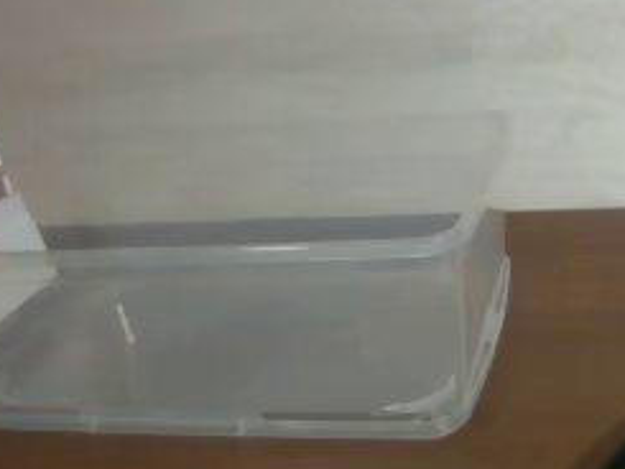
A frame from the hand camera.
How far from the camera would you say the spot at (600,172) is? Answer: 0.582 metres.
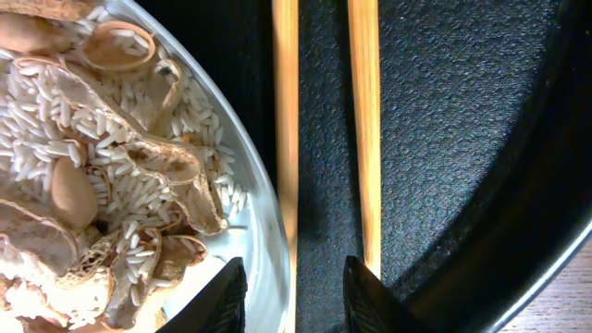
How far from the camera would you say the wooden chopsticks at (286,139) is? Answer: 0.094 metres.
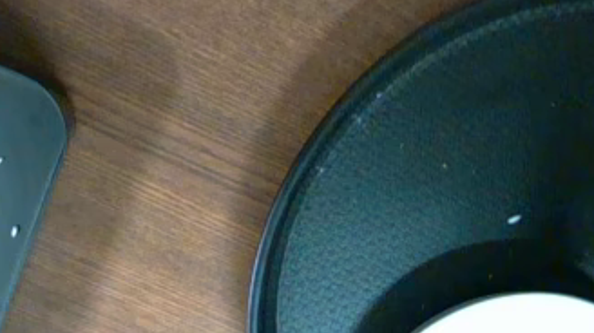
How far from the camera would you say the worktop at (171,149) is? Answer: 0.297 metres.
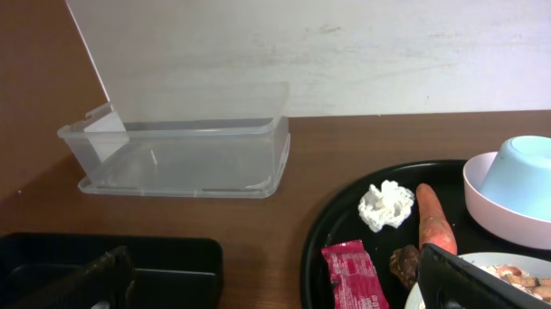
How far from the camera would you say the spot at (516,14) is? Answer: 0.468 metres.
